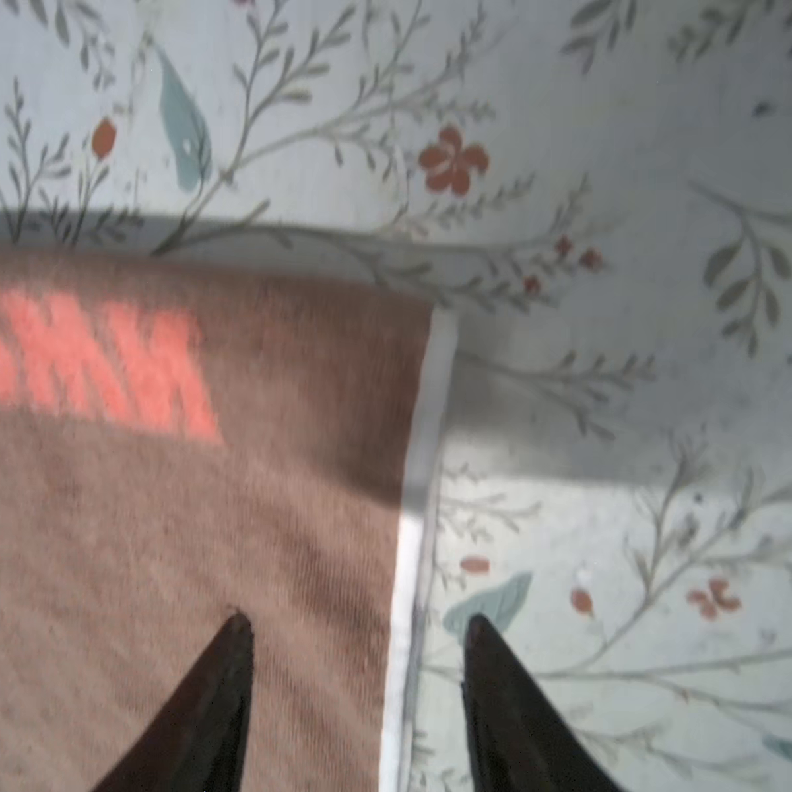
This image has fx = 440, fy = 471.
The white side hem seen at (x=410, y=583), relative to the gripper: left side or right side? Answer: Right
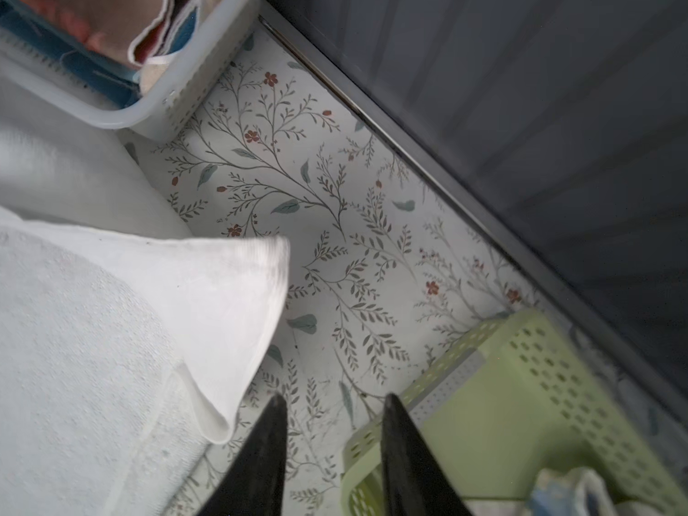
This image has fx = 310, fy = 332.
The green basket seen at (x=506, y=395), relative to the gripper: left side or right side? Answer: Right
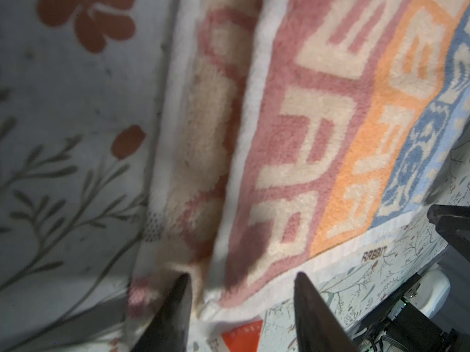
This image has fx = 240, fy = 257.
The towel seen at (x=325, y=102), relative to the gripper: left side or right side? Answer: Right
